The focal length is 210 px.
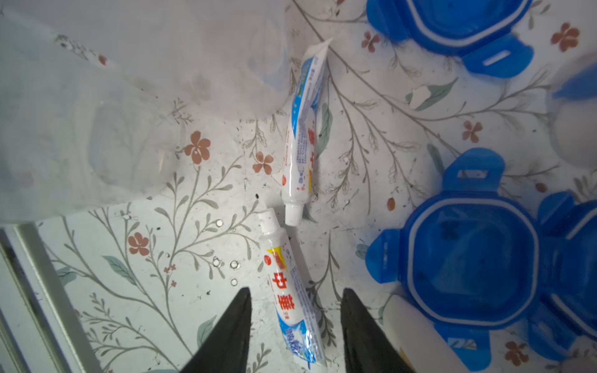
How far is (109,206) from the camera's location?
150 mm

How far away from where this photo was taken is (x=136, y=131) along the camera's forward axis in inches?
5.74

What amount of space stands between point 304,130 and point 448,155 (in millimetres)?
99

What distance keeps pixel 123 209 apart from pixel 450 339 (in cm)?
24.1

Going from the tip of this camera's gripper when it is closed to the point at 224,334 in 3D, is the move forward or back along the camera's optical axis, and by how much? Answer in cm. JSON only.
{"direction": "back", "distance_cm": 2.8}

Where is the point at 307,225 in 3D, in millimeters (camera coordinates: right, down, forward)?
(8, 28, 146)

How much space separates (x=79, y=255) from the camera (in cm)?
15.2

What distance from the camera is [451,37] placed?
13.0 centimetres

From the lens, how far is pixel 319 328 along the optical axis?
14.9 centimetres

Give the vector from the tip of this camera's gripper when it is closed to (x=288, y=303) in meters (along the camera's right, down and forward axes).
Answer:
(-0.006, 0.020, 0.035)

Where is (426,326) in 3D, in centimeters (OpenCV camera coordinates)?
(7.4, 7.6, 11.8)

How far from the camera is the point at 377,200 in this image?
14.3 centimetres

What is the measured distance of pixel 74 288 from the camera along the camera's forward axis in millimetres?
153

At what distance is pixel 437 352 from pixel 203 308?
5.68 inches

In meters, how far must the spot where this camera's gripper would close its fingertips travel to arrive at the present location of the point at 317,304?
0.063

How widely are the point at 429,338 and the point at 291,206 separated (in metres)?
0.099

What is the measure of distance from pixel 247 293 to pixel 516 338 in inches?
7.48

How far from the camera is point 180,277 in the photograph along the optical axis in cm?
15.0

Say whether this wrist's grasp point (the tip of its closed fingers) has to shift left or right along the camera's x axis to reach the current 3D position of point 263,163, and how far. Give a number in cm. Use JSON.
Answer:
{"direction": "left", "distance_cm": 2.3}

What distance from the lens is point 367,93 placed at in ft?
0.459

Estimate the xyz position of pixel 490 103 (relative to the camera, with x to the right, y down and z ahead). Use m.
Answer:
(0.129, -0.049, 0.138)

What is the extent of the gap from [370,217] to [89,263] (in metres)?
0.205
